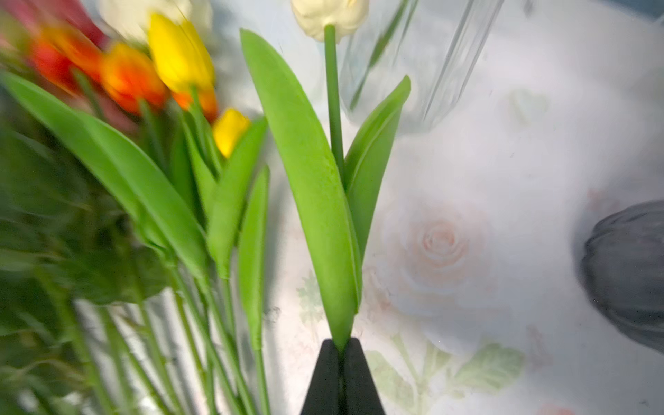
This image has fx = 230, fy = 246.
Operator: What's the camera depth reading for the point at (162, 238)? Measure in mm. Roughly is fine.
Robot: roughly 148 millimetres
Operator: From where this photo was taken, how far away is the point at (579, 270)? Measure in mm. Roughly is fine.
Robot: roughly 201 millimetres
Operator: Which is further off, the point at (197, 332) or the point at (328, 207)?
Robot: the point at (197, 332)
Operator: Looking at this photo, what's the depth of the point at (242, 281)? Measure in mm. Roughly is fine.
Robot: roughly 161 millimetres
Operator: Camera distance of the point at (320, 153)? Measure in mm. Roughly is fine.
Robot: roughly 85 millimetres
